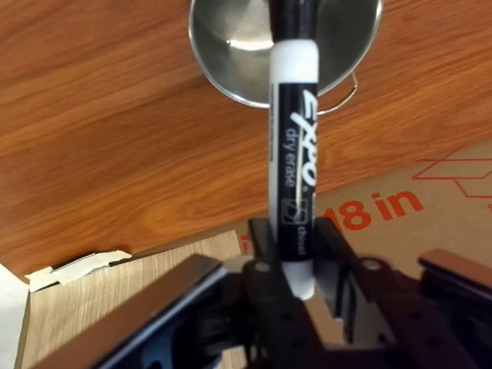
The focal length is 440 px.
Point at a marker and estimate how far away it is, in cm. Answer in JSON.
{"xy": [293, 69], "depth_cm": 14.1}
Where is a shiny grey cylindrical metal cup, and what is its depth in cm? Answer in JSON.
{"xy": [229, 33], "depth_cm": 27.0}
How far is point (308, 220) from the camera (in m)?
0.15
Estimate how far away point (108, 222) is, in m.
0.40
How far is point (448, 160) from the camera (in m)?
0.39
